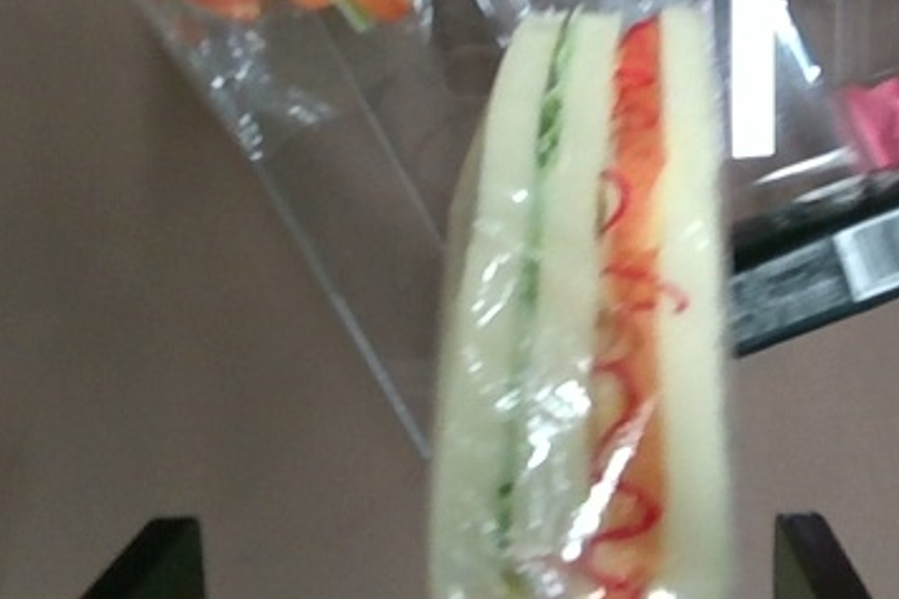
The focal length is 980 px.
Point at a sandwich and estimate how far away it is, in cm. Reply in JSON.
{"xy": [579, 481], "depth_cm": 16.3}
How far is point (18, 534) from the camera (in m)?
0.42
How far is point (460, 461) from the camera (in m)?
0.17
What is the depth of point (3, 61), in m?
0.40
